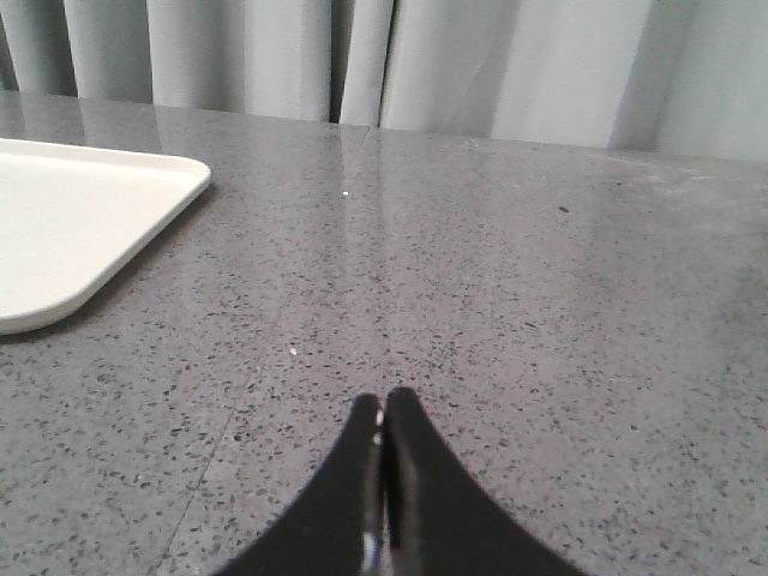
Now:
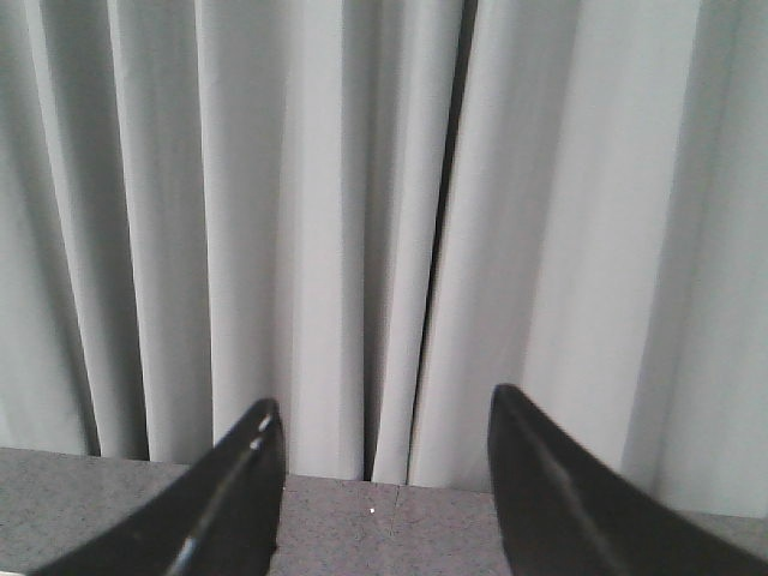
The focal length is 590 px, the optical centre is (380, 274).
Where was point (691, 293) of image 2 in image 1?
out of view
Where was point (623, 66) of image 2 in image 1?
out of view
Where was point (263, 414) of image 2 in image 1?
on the gripper
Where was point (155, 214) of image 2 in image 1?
out of view
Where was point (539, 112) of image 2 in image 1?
out of view
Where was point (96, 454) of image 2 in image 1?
[16, 100]
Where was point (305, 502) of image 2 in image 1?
[261, 132]
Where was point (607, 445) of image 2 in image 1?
[608, 75]
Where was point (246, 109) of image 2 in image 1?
out of view
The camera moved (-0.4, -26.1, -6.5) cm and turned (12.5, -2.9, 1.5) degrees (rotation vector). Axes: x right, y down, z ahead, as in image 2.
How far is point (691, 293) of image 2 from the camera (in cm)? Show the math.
In image 1: out of view, so can't triangulate
Estimated depth ≈ 63.2 cm
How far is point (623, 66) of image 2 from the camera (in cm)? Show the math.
In image 1: out of view, so can't triangulate
Estimated depth ≈ 56.3 cm
